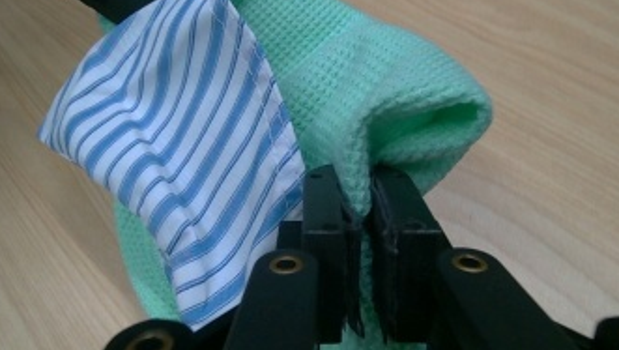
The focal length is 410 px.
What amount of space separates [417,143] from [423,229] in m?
0.034

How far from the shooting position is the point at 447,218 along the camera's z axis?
170 mm

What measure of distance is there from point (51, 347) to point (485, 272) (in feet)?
0.552

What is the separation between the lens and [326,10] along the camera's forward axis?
0.466ft

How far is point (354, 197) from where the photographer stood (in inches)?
3.61

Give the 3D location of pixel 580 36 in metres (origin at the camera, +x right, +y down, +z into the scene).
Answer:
(0.145, -0.074, 0.211)

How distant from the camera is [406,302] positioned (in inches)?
2.99

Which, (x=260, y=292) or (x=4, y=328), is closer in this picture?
(x=260, y=292)

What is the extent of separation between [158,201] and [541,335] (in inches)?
4.78

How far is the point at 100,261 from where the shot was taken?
176 mm

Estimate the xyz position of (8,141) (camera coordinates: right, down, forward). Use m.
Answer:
(-0.157, -0.018, 0.214)

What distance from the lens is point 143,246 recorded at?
0.551 ft

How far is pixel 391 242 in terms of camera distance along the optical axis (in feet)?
0.257

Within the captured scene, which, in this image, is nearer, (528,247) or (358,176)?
(358,176)

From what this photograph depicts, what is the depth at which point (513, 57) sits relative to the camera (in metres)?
0.209

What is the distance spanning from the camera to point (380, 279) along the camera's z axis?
84 millimetres

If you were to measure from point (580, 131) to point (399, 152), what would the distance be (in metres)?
0.128

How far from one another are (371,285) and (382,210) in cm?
1.8

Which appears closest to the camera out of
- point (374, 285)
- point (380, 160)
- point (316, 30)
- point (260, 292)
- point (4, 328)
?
point (260, 292)

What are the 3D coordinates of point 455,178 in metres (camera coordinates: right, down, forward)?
(0.064, 0.002, 0.178)

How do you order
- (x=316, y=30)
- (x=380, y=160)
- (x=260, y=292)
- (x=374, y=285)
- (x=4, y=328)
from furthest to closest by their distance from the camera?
(x=4, y=328)
(x=316, y=30)
(x=380, y=160)
(x=374, y=285)
(x=260, y=292)

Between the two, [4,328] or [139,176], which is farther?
[4,328]

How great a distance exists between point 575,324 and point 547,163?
0.068 m
